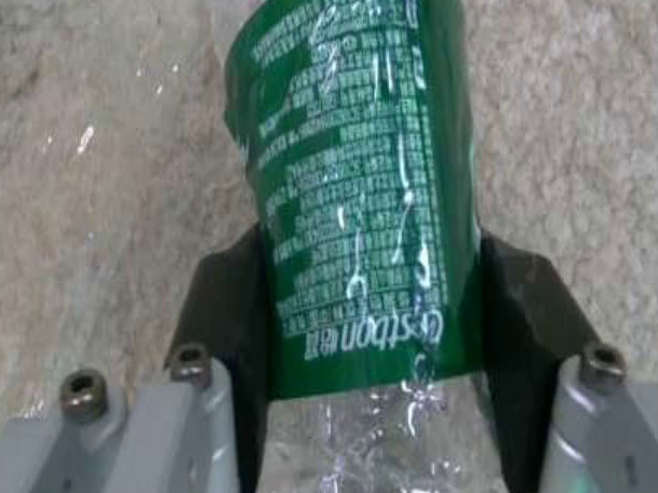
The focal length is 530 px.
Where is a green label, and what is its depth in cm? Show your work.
Pixel: (348, 118)
Opposite edges: (250, 181), (470, 165)
Size in pixels = √((470 - 250)² + (181 - 165)²) = 221 px
Physical size ≈ 4.8 cm
Distance = focal length × physical size / size in pixels = 530 × 4.8 / 221 = 11.5 cm
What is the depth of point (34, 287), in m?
0.150
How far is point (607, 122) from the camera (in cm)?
14.7
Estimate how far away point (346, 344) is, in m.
0.102
